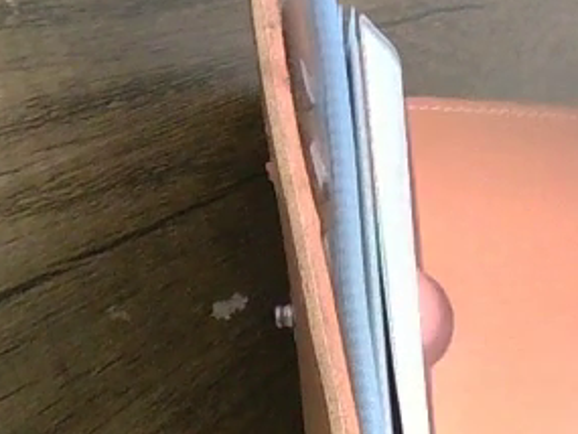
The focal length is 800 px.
Determine whether the point at (x=207, y=3) or the point at (x=321, y=84) is closer to the camera.
the point at (x=321, y=84)
Could you work out the distance between the point at (x=7, y=169) and the point at (x=69, y=226)?
0.5 inches
What depth would a depth sensor at the camera report for the point at (x=211, y=74)?
6.3 inches
What distance is the point at (x=7, y=169) from the camera at?
4.9 inches
Tell me how far into the scene the point at (x=27, y=47) sits, measured from the camera.
5.1 inches
What distance is the point at (x=69, y=226) from the camera at?
5.1 inches
what depth is the point at (x=402, y=337) at
4.5 inches
